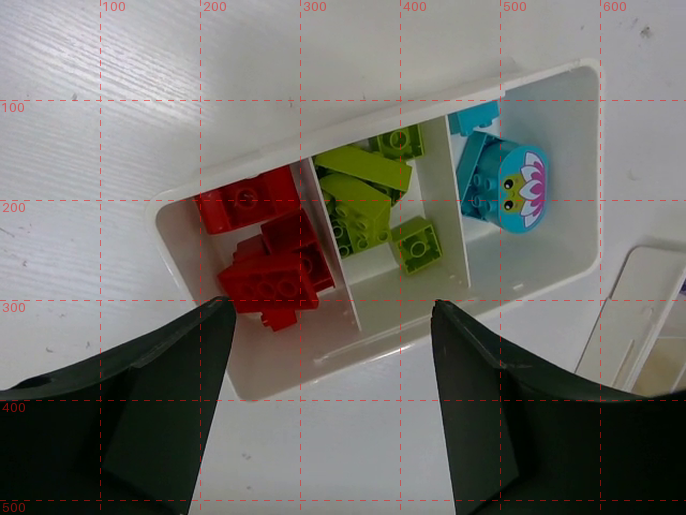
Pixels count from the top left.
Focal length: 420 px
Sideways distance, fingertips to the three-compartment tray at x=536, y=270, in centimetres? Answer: 14.7 centimetres to the right
